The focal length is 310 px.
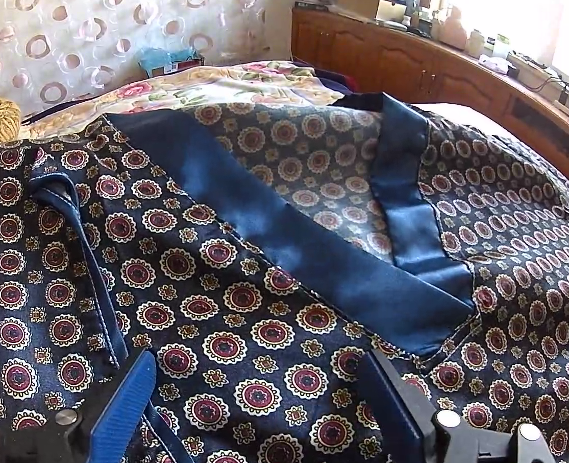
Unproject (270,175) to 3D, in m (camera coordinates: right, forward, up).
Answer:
(-0.007, 0.170, 0.030)

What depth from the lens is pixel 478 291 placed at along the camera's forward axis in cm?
12.6

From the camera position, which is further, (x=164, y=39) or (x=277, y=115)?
(x=164, y=39)

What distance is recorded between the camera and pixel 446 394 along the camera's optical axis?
0.099 m

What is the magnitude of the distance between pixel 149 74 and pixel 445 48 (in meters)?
1.413

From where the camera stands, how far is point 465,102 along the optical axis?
105.5cm

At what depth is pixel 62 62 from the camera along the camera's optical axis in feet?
3.834

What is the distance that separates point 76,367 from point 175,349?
1.56 inches

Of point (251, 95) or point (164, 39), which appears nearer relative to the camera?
point (251, 95)

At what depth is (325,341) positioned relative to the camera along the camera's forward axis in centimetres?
11.2

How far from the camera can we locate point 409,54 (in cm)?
118.5

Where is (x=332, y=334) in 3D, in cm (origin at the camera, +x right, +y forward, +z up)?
(1.9, 11.4, -3.9)

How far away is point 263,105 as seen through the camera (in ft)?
0.569

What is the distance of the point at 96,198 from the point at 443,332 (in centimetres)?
16.4

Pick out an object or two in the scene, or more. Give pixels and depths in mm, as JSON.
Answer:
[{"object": "patterned robe", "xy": [265, 391], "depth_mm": 96}]

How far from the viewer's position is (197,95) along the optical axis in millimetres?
899

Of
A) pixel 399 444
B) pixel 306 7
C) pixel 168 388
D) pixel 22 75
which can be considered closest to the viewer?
pixel 399 444

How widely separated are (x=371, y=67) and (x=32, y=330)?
165.8 cm
